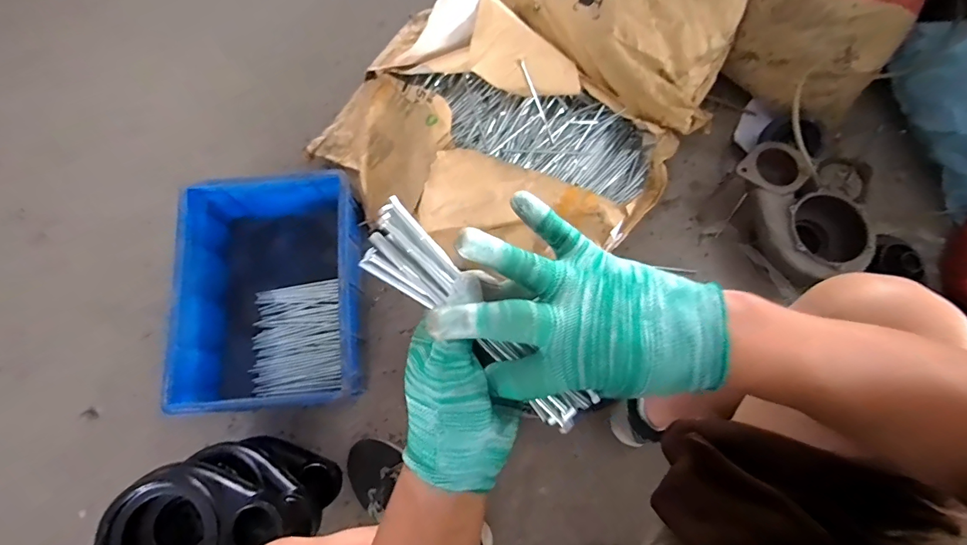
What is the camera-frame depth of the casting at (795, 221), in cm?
84.4
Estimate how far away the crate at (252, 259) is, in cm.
79.5
